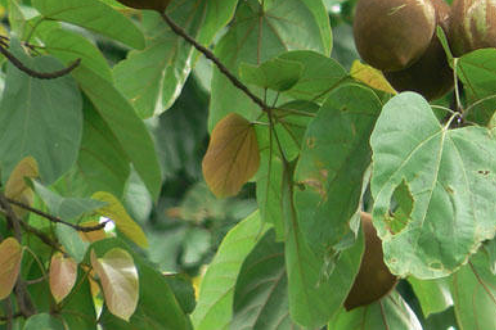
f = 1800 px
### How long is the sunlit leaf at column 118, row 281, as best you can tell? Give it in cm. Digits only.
4.7

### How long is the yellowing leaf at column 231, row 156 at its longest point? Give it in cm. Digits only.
5.5

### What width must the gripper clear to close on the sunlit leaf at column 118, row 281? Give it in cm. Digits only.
2.4

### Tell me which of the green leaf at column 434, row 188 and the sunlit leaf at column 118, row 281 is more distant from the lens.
sunlit leaf

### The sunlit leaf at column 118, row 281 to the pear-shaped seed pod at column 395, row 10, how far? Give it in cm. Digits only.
34.7

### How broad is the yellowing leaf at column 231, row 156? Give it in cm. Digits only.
3.5

